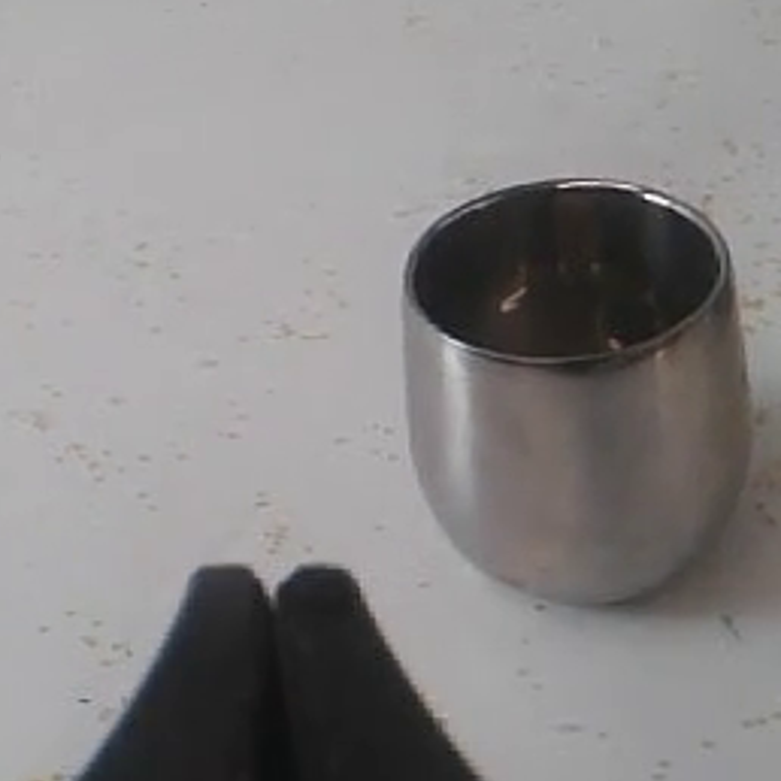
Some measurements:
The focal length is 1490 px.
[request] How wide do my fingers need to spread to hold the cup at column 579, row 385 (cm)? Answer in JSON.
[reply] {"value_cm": 6.9}
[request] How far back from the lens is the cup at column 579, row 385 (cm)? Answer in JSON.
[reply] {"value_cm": 28.3}
